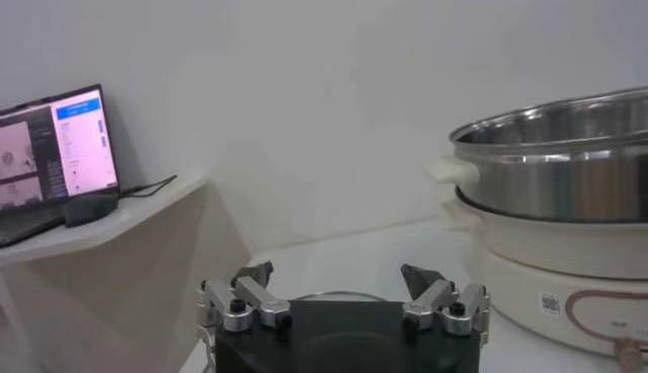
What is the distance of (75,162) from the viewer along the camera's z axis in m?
0.74

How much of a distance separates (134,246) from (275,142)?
468 mm

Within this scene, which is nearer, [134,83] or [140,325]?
[134,83]

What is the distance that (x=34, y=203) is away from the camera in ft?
2.53

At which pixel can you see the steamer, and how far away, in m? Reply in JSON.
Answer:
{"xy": [562, 143], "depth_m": 0.280}

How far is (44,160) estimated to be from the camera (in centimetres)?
75.9

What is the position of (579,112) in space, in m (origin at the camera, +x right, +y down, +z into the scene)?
(0.360, -0.107, 0.467)

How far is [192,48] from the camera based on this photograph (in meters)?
0.71

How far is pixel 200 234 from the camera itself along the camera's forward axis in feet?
2.68

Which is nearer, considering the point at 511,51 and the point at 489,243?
the point at 489,243

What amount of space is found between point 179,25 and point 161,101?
0.17m

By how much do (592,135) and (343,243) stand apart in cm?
46.5

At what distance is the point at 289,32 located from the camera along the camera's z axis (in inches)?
26.59

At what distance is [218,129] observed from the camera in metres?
0.74

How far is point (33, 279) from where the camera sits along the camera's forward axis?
3.005 ft

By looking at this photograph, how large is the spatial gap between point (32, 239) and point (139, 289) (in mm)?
409

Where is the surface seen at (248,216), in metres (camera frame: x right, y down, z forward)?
(-0.182, 0.067, 0.789)

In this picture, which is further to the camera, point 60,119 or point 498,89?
point 60,119
